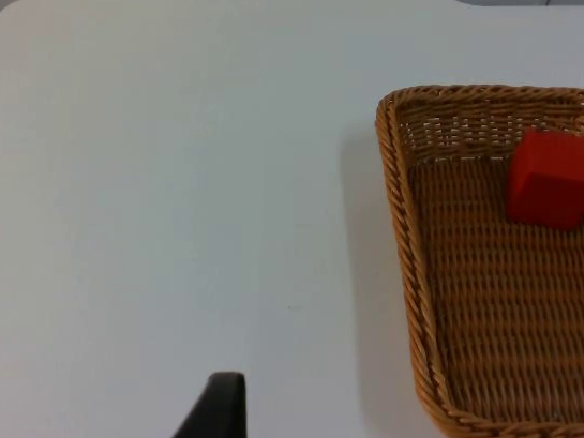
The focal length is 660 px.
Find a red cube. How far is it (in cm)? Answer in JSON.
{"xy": [552, 180], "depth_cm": 46.3}
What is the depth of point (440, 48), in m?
0.675
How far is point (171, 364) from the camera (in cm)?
44.2
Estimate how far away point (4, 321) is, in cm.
46.4
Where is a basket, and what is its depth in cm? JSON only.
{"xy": [420, 289], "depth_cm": 40.2}
